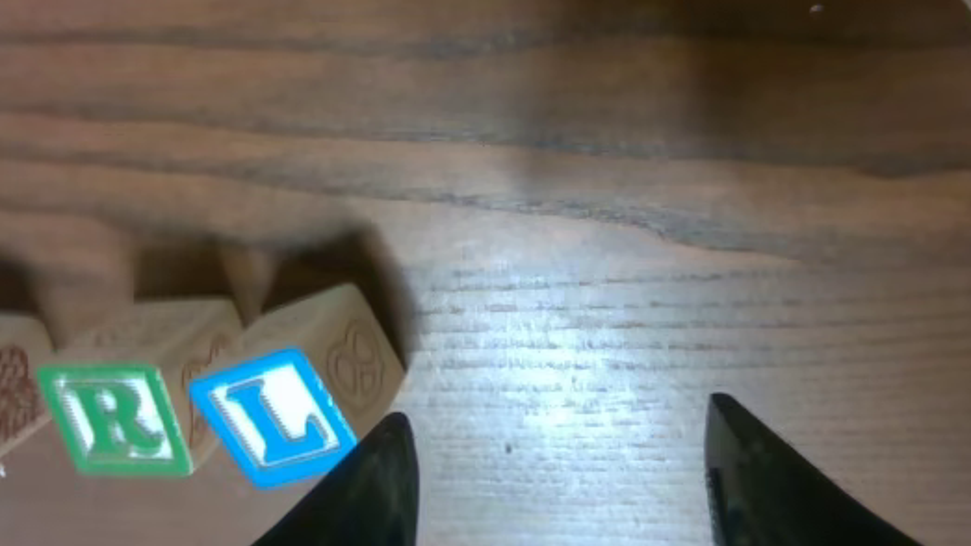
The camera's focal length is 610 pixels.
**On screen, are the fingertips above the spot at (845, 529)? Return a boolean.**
True

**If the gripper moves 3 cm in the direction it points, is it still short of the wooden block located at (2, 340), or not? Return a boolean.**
True

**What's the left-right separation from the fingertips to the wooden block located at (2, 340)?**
5.6 in left

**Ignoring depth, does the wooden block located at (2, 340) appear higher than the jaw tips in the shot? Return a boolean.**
True

